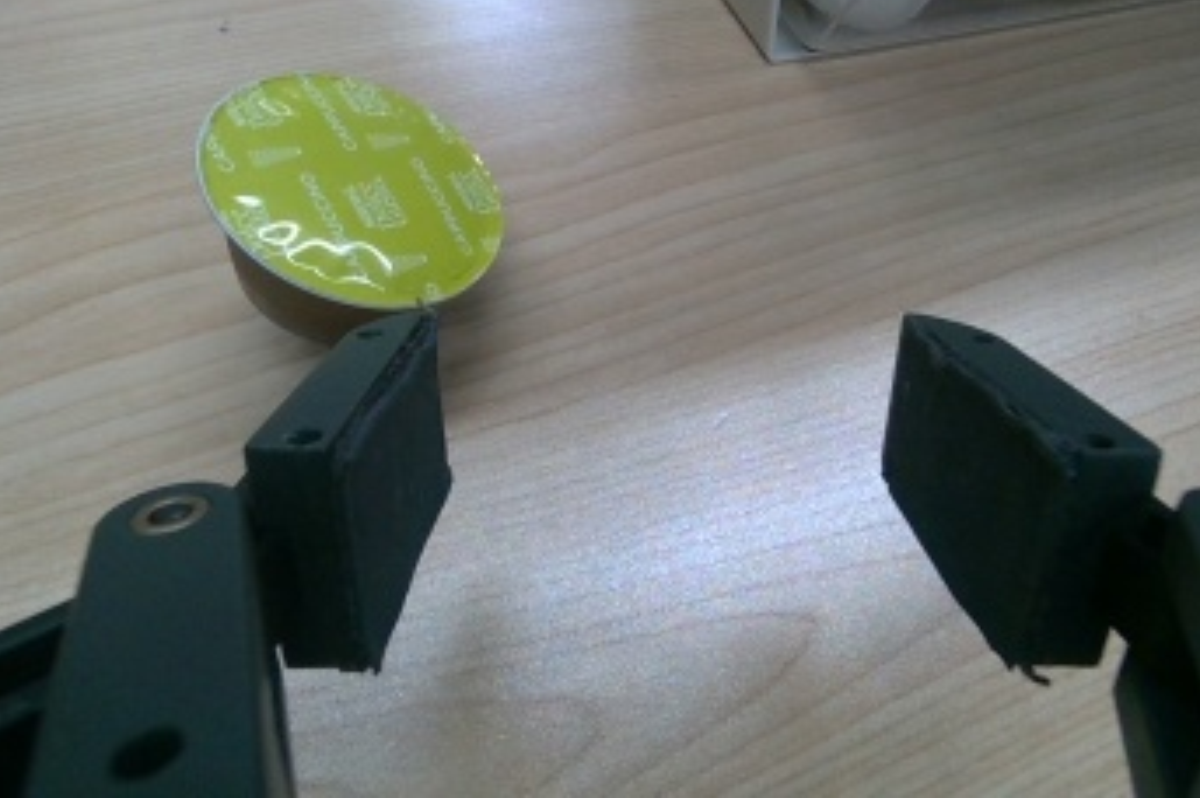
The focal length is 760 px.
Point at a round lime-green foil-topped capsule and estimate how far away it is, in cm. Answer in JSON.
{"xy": [348, 187], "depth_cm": 13.4}
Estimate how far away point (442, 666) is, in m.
0.123
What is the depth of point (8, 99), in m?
0.196
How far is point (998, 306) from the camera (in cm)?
17.1
